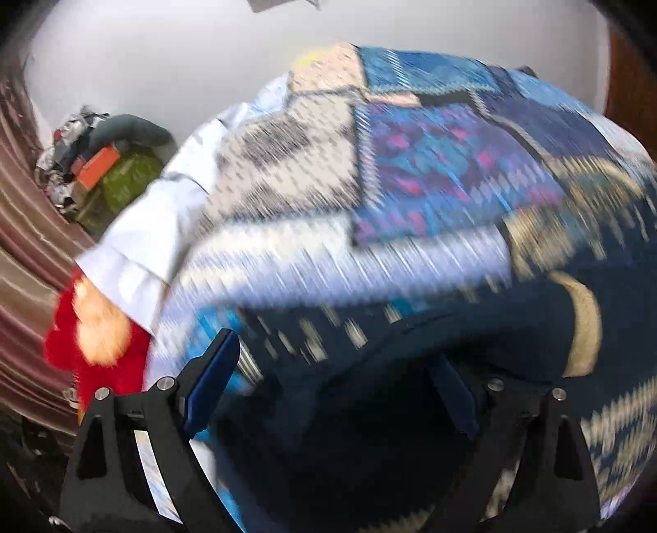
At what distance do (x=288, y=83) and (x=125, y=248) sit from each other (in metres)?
0.403

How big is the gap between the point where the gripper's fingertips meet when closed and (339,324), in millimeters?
22

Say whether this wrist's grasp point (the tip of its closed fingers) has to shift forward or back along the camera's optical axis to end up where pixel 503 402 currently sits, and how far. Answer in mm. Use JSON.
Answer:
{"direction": "back", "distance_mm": 78}

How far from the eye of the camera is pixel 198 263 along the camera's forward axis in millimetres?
258

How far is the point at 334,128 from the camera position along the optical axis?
31.4 centimetres

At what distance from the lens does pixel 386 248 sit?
19.7 centimetres

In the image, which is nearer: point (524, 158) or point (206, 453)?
point (206, 453)

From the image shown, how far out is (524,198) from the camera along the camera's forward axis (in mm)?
156

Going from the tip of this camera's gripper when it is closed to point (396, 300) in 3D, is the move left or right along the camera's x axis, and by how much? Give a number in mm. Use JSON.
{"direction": "right", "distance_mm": 49}

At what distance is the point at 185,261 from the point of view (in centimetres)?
27.6

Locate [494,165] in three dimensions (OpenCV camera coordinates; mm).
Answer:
(167, -99, 199)

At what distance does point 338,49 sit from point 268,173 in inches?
13.31

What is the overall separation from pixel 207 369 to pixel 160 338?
19.8 cm

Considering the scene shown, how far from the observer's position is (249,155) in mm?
322

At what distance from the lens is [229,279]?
0.753 feet

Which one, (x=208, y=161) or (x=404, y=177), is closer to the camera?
(x=404, y=177)

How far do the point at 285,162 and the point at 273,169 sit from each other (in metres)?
0.017

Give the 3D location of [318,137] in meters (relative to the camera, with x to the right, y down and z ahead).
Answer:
(-0.013, -0.171, 0.309)

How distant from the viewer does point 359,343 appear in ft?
0.456

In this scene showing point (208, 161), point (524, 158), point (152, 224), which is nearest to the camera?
point (524, 158)

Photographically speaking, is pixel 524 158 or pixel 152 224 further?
pixel 152 224

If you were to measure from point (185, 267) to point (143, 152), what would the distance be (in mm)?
1273

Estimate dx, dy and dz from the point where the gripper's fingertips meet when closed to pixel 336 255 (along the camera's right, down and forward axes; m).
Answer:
(0.007, -0.042, 0.081)

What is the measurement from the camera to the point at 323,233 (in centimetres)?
23.0

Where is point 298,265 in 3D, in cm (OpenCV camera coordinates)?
(-2.6, 0.1, 21.9)

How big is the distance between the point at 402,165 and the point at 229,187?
0.741 feet

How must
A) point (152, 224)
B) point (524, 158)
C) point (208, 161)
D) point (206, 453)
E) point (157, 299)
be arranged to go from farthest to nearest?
point (208, 161), point (152, 224), point (157, 299), point (524, 158), point (206, 453)
